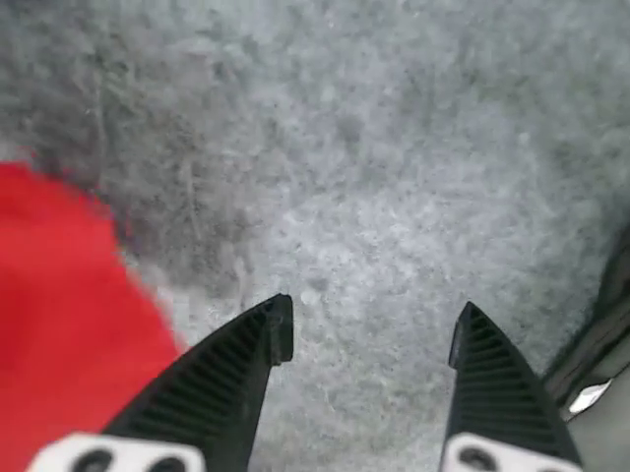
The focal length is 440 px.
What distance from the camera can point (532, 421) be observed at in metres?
0.083

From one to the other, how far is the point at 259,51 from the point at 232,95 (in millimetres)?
18

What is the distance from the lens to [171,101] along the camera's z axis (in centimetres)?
15.5

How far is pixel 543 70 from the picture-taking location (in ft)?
0.475

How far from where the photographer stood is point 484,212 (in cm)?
17.1

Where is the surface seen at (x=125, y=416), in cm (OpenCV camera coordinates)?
(-3.6, 3.3, 8.1)

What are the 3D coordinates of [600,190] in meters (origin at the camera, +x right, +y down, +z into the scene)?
(0.102, -0.017, 0.164)

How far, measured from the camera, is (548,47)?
14.1 centimetres

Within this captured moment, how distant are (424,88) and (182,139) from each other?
0.087 m

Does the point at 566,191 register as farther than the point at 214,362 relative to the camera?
Yes

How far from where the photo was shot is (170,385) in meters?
0.089

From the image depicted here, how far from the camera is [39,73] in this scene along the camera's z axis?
0.152 meters

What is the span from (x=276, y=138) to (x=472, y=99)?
0.069 metres

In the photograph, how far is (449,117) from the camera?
6.05 inches

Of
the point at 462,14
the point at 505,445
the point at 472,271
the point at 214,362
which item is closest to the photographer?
the point at 505,445

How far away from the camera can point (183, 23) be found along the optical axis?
142 millimetres

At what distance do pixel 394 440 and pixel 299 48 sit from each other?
0.204 meters

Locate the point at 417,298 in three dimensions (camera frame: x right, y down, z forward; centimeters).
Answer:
(4.1, 2.7, 19.4)

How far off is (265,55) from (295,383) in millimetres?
155

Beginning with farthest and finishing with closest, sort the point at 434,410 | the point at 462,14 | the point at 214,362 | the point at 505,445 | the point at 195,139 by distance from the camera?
the point at 434,410, the point at 195,139, the point at 462,14, the point at 214,362, the point at 505,445

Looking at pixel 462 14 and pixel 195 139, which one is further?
pixel 195 139

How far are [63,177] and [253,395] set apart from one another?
0.125 meters

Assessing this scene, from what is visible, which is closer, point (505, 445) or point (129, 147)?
point (505, 445)
